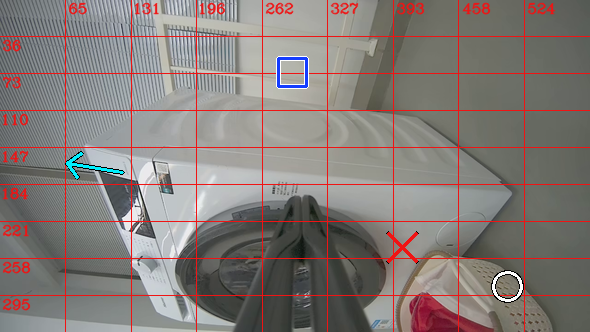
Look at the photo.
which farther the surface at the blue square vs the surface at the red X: The surface at the blue square.
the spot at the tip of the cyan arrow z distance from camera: 148.1 cm.
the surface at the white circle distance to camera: 39.1 cm.
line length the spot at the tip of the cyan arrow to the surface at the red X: 203.2 cm.
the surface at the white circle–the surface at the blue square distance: 121.4 cm.
